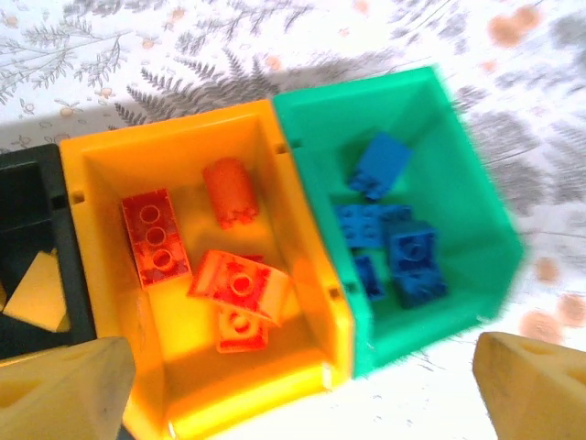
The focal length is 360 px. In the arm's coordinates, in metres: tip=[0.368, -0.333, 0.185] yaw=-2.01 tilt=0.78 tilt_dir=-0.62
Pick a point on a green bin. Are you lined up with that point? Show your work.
Green bin: pixel (458, 165)
Where the gripper would land if lowered vertically: (261, 341)
Offset right in the image ≈ 0.126 m
Offset up in the image ≈ 0.111 m
Image right, in the arm's axes = (cos(yaw), sin(yaw)) = (cos(-2.01), sin(-2.01)) = (-0.425, -0.905)
Image up, in the arm's axes = (-sin(yaw), cos(yaw)) = (0.905, -0.425)
Move = offset right · image right + offset up · image up = 0.126 · (-0.425, -0.905) + 0.111 · (0.905, -0.425) = (0.047, -0.161) m
Goal = tip + move = (0.368, -0.333) + (0.047, -0.161) = (0.415, -0.494) m
Distance to move = √(0.047² + (-0.161)²) = 0.168 m
Lined up (within 0.02 m)? 0.168 ≥ 0.02, so no
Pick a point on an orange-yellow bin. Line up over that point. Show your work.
Orange-yellow bin: pixel (101, 156)
Where the gripper would land if lowered vertically: (261, 341)
Offset right in the image ≈ -0.096 m
Offset up in the image ≈ 0.101 m
Image right, in the arm's axes = (cos(yaw), sin(yaw)) = (cos(-2.01), sin(-2.01)) = (-0.425, -0.905)
Image up, in the arm's axes = (-sin(yaw), cos(yaw)) = (0.905, -0.425)
Move = offset right · image right + offset up · image up = -0.096 · (-0.425, -0.905) + 0.101 · (0.905, -0.425) = (0.132, 0.044) m
Goal = tip + move = (0.368, -0.333) + (0.132, 0.044) = (0.500, -0.289) m
Distance to move = √(0.132² + 0.044²) = 0.139 m
Already lined up (within 0.02 m)? 0.139 ≥ 0.02, so no
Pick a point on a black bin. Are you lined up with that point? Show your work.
Black bin: pixel (27, 192)
Where the gripper would land if lowered vertically: (261, 341)
Offset right in the image ≈ -0.142 m
Offset up in the image ≈ 0.084 m
Image right, in the arm's axes = (cos(yaw), sin(yaw)) = (cos(-2.01), sin(-2.01)) = (-0.425, -0.905)
Image up, in the arm's axes = (-sin(yaw), cos(yaw)) = (0.905, -0.425)
Move = offset right · image right + offset up · image up = -0.142 · (-0.425, -0.905) + 0.084 · (0.905, -0.425) = (0.136, 0.093) m
Goal = tip + move = (0.368, -0.333) + (0.136, 0.093) = (0.504, -0.240) m
Distance to move = √(0.136² + 0.093²) = 0.165 m
Lined up (within 0.02 m)? 0.165 ≥ 0.02, so no
